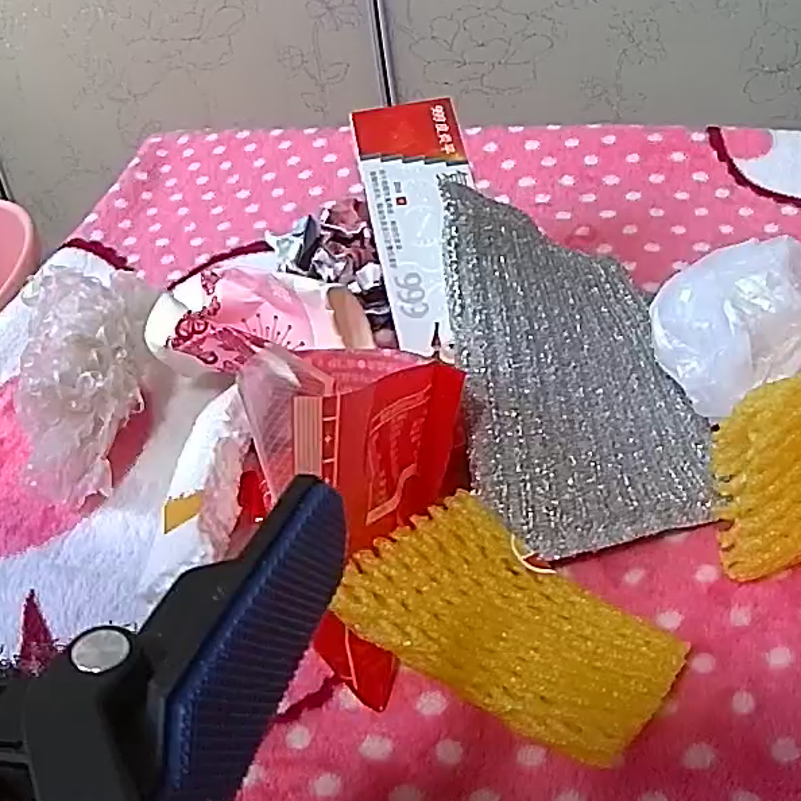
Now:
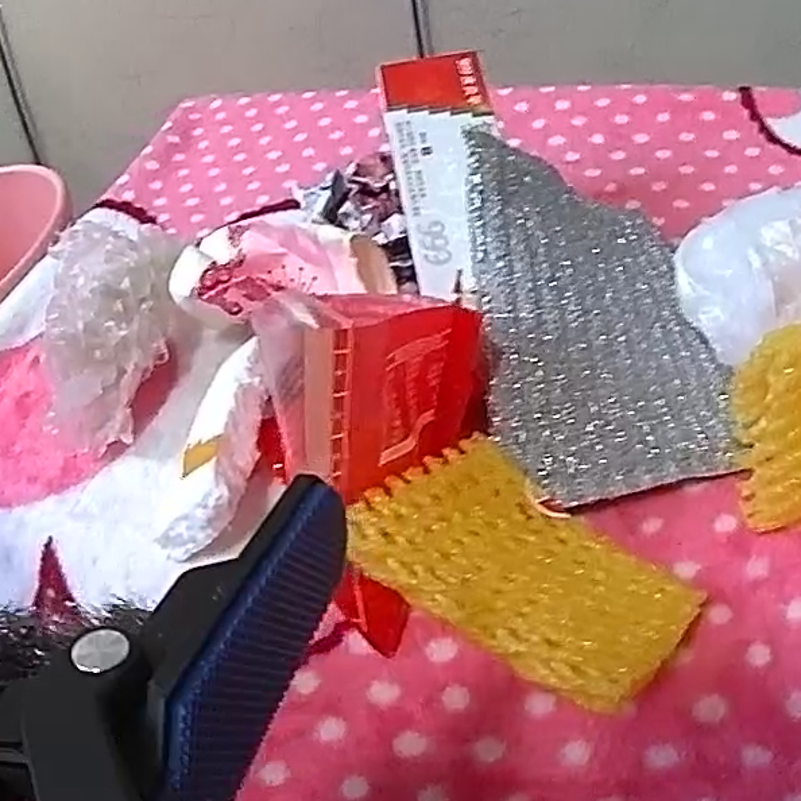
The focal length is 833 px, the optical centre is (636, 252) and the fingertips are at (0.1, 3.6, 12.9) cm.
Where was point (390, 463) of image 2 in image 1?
[376, 523]
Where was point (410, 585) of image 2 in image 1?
[403, 646]
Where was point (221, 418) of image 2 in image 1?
[202, 473]
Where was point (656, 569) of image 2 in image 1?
[640, 622]
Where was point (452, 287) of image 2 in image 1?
[430, 341]
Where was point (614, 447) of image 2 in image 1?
[595, 499]
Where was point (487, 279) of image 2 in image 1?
[465, 333]
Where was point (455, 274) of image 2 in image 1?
[432, 327]
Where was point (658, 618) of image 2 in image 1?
[646, 671]
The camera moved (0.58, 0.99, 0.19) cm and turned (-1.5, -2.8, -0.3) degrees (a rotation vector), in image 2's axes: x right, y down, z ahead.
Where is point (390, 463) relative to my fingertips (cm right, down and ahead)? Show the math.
In image 1: (376, 523)
Lens distortion: too large to triangulate
Depth by eye ≈ 19.0 cm
Right of the camera ≈ -5.9 cm
Down from the camera ≈ 5.1 cm
From the fingertips = (right, down, depth) - fingertips = (-5.9, 5.1, 19.0) - (0.1, 3.6, 12.9) = (-6.0, 1.5, 6.1) cm
Would closing now pinch that exact spot? no
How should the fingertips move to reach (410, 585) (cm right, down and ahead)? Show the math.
In image 1: (403, 646)
Lens distortion: too large to triangulate
Depth by eye ≈ 16.6 cm
Right of the camera ≈ -4.9 cm
Down from the camera ≈ 7.3 cm
From the fingertips = (right, down, depth) - fingertips = (-4.9, 7.3, 16.6) - (0.1, 3.6, 12.9) = (-5.0, 3.7, 3.7) cm
Would closing now pinch that exact spot? no
